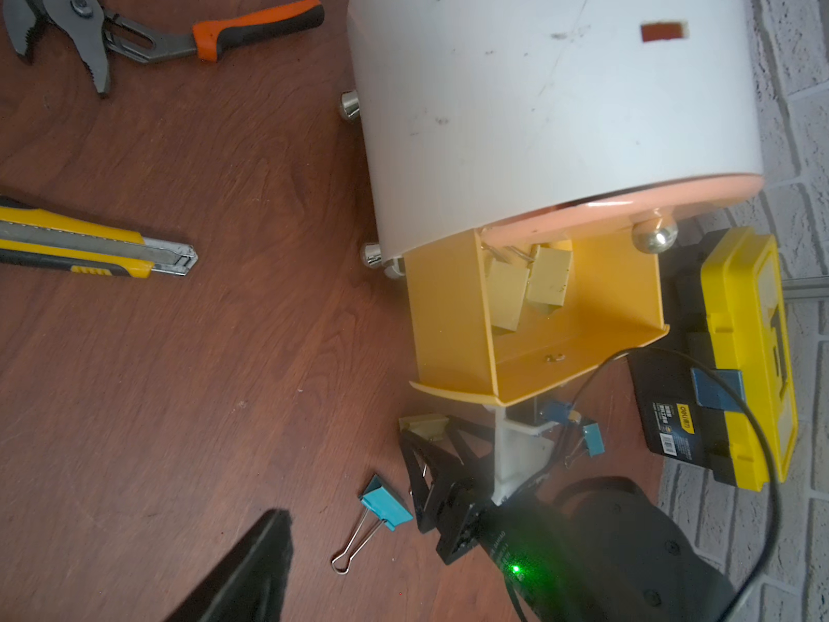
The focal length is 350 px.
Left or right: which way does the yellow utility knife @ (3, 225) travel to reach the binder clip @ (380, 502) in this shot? right
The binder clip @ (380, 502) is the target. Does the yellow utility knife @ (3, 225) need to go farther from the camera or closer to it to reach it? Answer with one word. farther
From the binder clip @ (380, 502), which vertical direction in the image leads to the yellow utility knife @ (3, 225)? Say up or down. up
